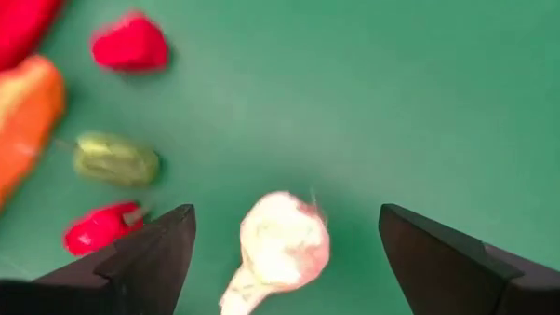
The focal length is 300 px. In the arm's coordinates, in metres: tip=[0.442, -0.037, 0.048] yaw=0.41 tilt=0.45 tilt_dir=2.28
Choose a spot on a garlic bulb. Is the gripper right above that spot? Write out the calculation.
Garlic bulb: at (281, 247)
Spot straight below the gripper: (290, 215)
Offset right in the image ≈ -0.004 m
Offset up in the image ≈ -0.012 m
Image right, in the arm's axes = (cos(yaw), sin(yaw)) = (cos(0.41), sin(0.41)) = (0.917, 0.399)
Image up, in the arm's axes = (-sin(yaw), cos(yaw)) = (-0.399, 0.917)
Move = offset right · image right + offset up · image up = -0.004 · (0.917, 0.399) + (-0.012) · (-0.399, 0.917) = (0.001, -0.013) m
Goal = tip + move = (0.442, -0.037) + (0.001, -0.013) = (0.443, -0.050) m
Length of the move = √(0.001² + (-0.013)²) = 0.013 m
Lined up (within 0.02 m)? 0.013 < 0.02, so yes
